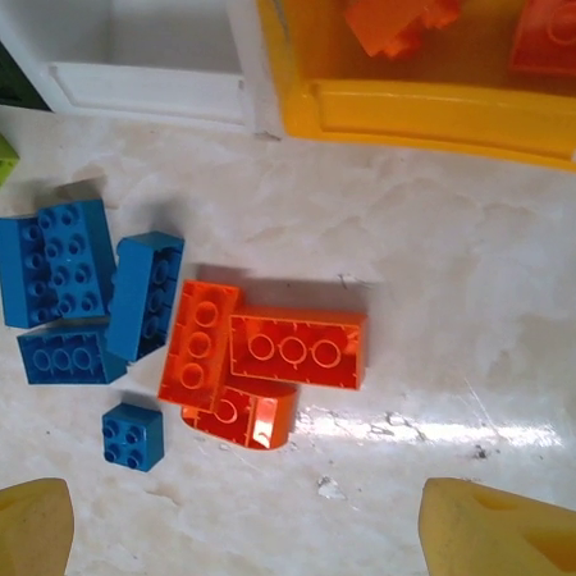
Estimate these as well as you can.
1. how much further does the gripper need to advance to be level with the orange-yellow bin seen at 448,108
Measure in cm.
11.2
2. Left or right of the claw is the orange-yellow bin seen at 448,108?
right
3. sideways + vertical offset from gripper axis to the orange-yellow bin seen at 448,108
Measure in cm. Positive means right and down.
(6.9, -6.1)
